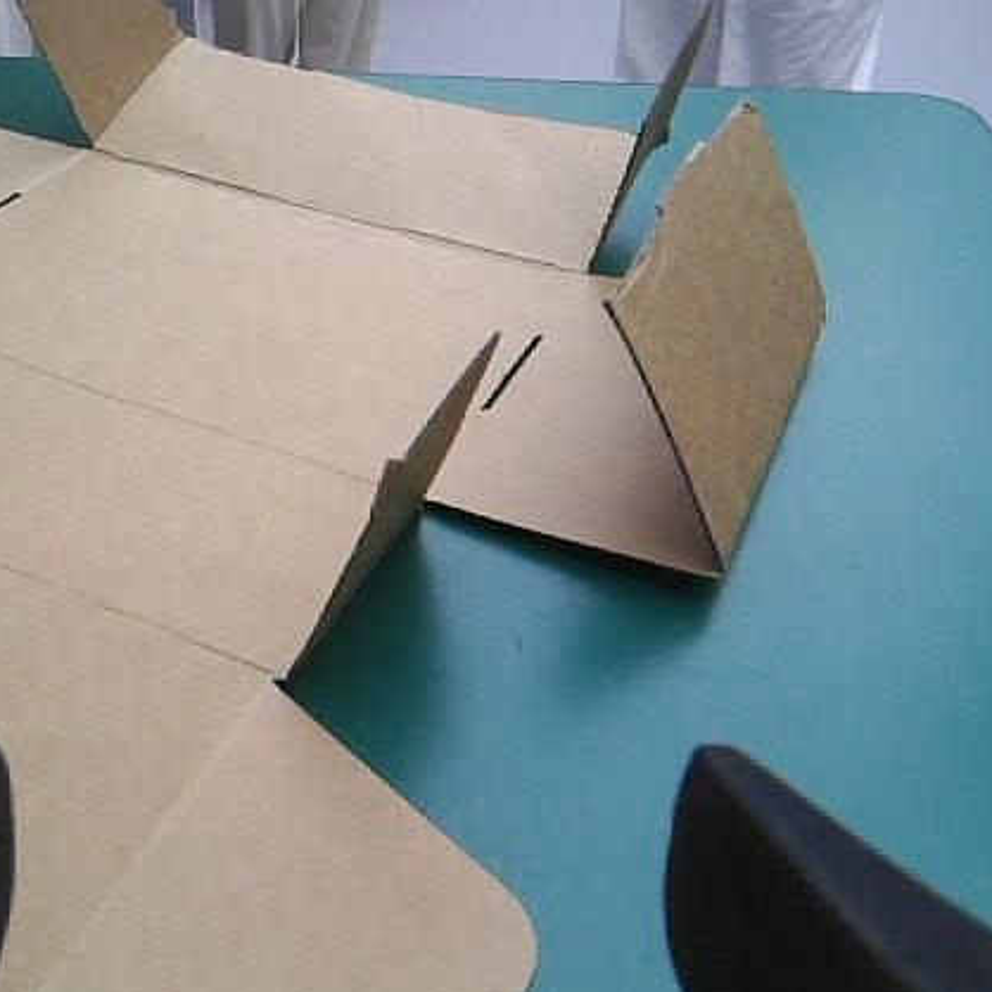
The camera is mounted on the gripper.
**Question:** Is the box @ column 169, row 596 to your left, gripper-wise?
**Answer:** yes

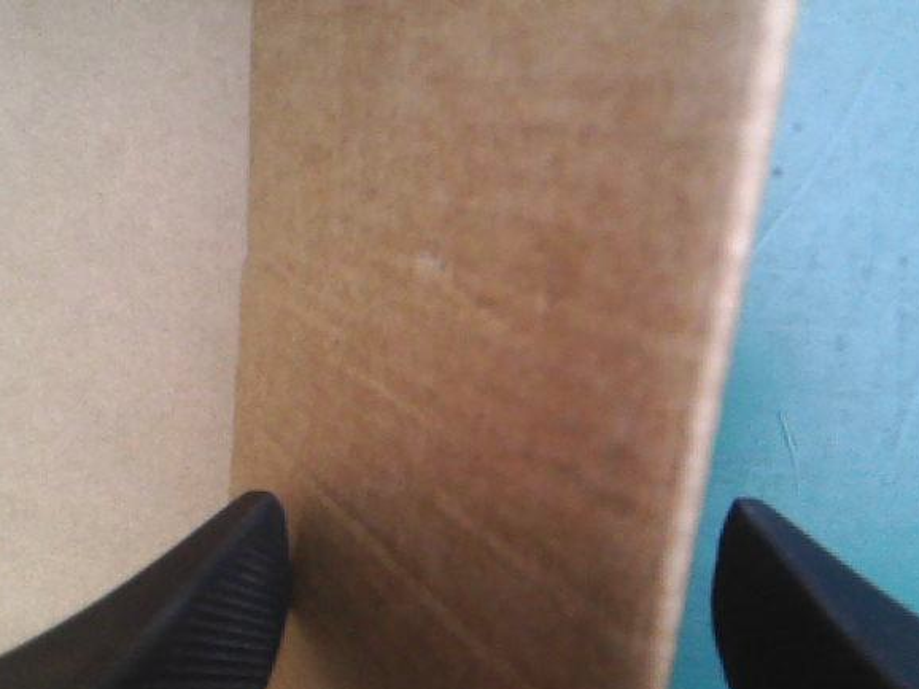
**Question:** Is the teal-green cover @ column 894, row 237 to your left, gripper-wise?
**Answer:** no

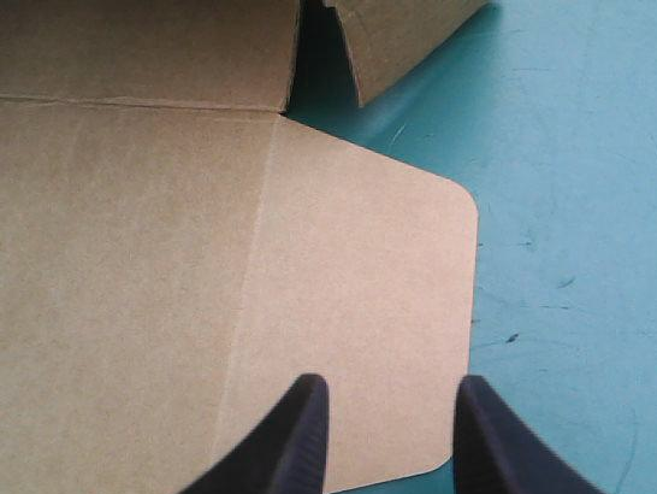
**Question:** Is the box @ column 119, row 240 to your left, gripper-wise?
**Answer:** yes

